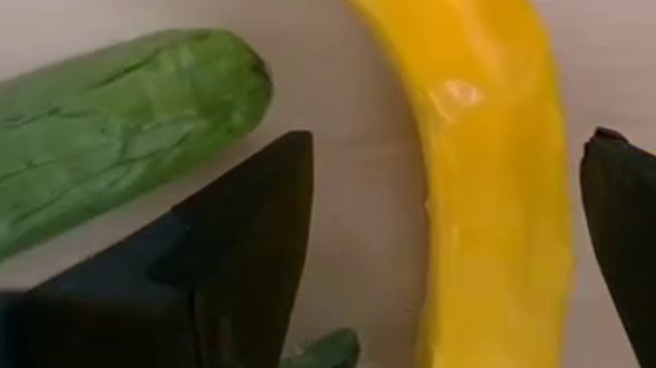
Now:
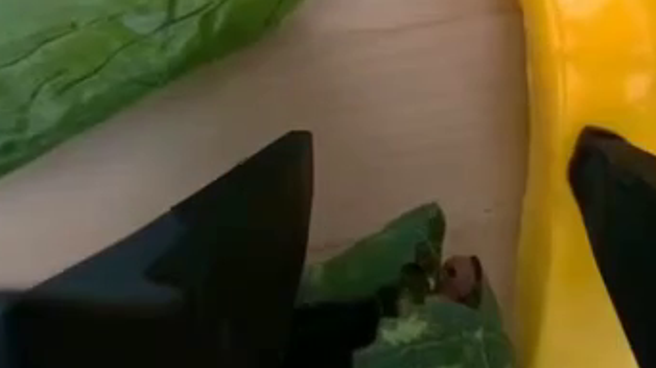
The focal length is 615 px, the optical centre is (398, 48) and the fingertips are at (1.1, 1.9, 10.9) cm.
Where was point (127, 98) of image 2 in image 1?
[76, 222]
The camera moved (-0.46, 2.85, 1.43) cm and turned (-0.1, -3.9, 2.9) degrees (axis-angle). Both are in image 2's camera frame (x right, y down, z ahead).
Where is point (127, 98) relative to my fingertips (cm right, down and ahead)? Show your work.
In image 1: (76, 222)
Lens distortion: small
Without the rotation = (76, 222) rotated by (0.1, 3.9, -2.9) degrees = (136, 230)
Disparity in y = 230 - 98 = 132 px
Pixels from centre = 230 - 48 = 182 px
Depth = (focal length * move down - pixels from centre * move ahead) / disparity = (615 * 2.85 - 182 * 1.43) / 132 = (1752.75 - 260.26) / 132 = 1492.49 / 132 = 11.3 cm
Right of the camera = (x - centre x) * depth / focal length = (127 - 398) * 11.3 / 615 = -5.0 cm
Down from the camera = (y - centre y) * depth / focal length = (98 - 48) * 11.3 / 615 = 0.9 cm
Offset = (right, down, depth) - fingertips = (-5.0, 0.9, 11.3) - (1.1, 1.9, 10.9) = (-6.1, -1.0, 0.4) cm
Between the fingers? no
